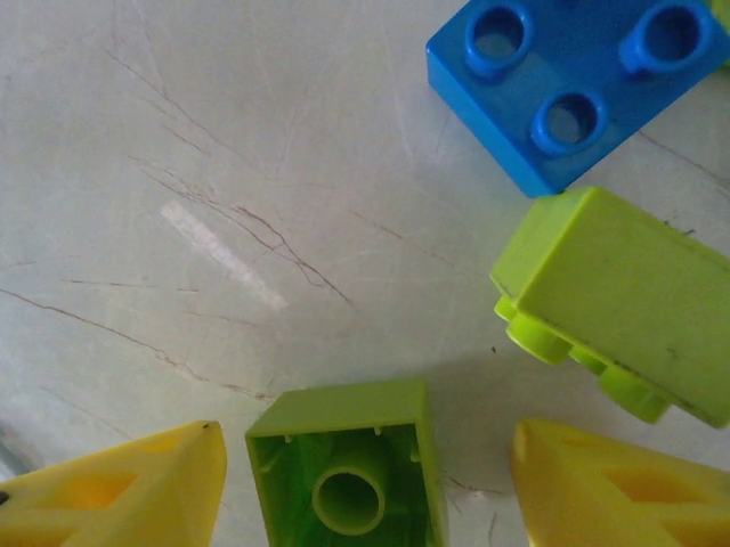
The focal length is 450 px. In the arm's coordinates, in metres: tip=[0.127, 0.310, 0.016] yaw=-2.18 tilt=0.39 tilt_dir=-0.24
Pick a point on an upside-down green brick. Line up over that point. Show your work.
Upside-down green brick: pixel (348, 462)
Spot straight below the gripper: (366, 443)
Gap right in the picture ≈ -0.001 m
Gap up in the picture ≈ 0.002 m
Picture right, in the arm's axes = (cos(yaw), sin(yaw)) = (cos(-2.18), sin(-2.18)) = (-0.572, -0.820)
Picture up, in the arm's axes = (-sin(yaw), cos(yaw)) = (0.820, -0.572)
Move = gap right * picture right + gap up * picture up = -0.001 * (-0.572, -0.820) + 0.002 * (0.820, -0.572) = (0.002, 0.000) m
New position = tip + move = (0.127, 0.310) + (0.002, 0.000) = (0.129, 0.310) m
Length of the move = sqrt(0.002^2 + 0.000^2) = 0.002 m
Lined up to begin with (within 0.02 m)? 0.002 < 0.02, so yes
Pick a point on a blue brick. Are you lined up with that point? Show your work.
Blue brick: pixel (570, 80)
Spot straight below the gripper: (366, 443)
Gap right in the picture ≈ 0.034 m
Gap up in the picture ≈ 0.065 m
Picture right, in the arm's axes = (cos(yaw), sin(yaw)) = (cos(-2.18), sin(-2.18)) = (-0.572, -0.820)
Picture up, in the arm's axes = (-sin(yaw), cos(yaw)) = (0.820, -0.572)
Move = gap right * picture right + gap up * picture up = 0.034 * (-0.572, -0.820) + 0.065 * (0.820, -0.572) = (0.034, -0.065) m
New position = tip + move = (0.127, 0.310) + (0.034, -0.065) = (0.161, 0.245) m
Length of the move = sqrt(0.034^2 + (-0.065)^2) = 0.073 m
Lined up (within 0.02 m)? 0.073 >= 0.02, so no
